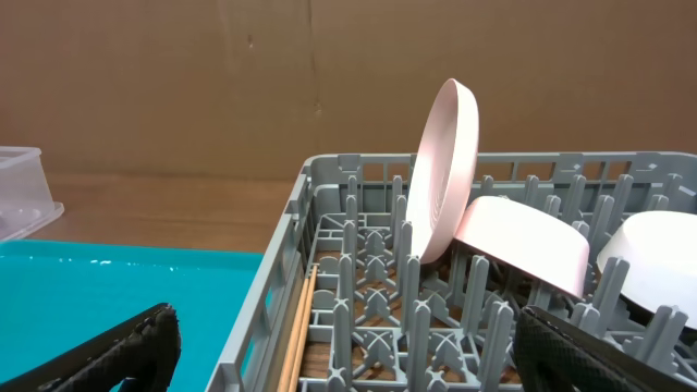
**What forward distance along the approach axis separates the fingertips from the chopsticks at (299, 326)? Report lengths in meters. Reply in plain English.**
Along where the gripper points, the separation between its tips and the chopsticks at (299, 326) is 0.154m.

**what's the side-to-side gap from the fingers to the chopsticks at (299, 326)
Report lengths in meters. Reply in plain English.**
With respect to the gripper tips, the lateral displacement of the chopsticks at (299, 326) is 0.040m to the left.

